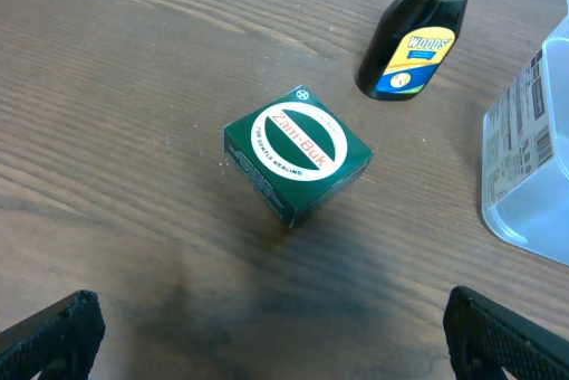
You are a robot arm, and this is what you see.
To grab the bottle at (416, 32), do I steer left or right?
Relative to the gripper, the bottle at (416, 32) is on the right.
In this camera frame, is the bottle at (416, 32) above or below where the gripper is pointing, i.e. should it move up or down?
Judging by the wrist camera, the tool tip reaches alignment with the bottle at (416, 32) by moving up.
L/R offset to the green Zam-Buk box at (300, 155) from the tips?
Measured sideways from the fingers, the position of the green Zam-Buk box at (300, 155) is 2.1 cm to the right.
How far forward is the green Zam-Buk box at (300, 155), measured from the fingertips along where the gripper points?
The gripper's remaining advance to be level with the green Zam-Buk box at (300, 155) is 11.9 cm.
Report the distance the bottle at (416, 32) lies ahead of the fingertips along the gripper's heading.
The forward offset of the bottle at (416, 32) from the gripper's fingertips along the tool axis is 16.7 cm.
